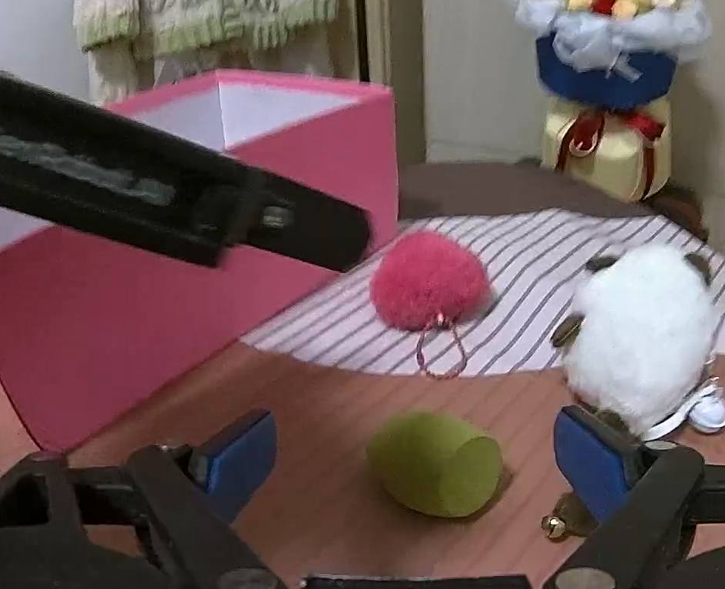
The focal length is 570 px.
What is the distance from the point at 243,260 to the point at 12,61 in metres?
1.459

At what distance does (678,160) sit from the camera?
0.842 metres

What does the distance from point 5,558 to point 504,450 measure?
216mm

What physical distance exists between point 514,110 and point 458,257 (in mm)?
775

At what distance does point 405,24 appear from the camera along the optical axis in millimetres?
1208

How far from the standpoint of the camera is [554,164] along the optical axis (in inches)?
30.18

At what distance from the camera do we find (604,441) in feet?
0.341

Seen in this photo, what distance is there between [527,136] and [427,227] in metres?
0.665

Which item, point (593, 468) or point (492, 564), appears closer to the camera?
point (593, 468)

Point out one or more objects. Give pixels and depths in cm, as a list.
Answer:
- bed (329, 400): 27.7 cm

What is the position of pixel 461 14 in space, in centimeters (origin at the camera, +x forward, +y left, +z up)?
(94.9, -17.4, 51.3)

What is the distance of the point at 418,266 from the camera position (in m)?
0.306

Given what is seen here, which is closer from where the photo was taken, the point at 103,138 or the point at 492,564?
the point at 103,138

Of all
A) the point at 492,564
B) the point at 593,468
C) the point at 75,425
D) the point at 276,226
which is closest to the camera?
the point at 593,468

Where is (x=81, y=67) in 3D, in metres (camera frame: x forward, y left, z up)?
(1.438, 0.836, 0.652)

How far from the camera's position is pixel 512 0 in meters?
0.655

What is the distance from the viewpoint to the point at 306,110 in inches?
16.50

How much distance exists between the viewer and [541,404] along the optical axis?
0.263 m
